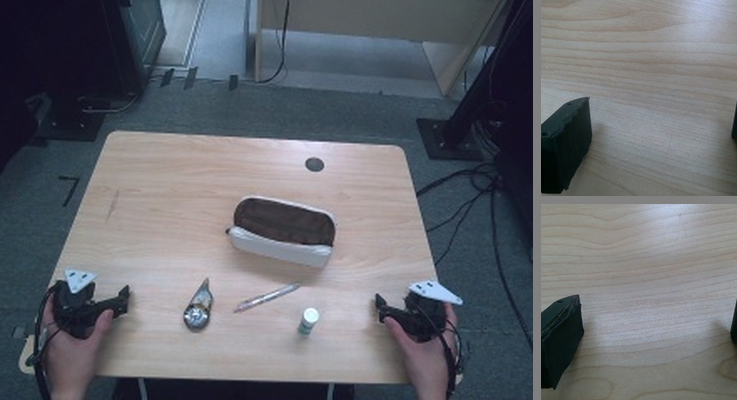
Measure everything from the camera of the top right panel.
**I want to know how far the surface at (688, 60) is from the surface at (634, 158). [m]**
About 0.073 metres apart.

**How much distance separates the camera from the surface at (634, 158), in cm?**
The surface at (634, 158) sits about 9.7 centimetres away.

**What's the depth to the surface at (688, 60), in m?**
The surface at (688, 60) sits about 0.127 metres away.

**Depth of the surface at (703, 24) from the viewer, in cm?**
Its depth is about 14.3 centimetres.

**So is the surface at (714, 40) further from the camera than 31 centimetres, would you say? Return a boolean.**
False

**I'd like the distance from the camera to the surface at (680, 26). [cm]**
Its depth is about 14.3 centimetres.

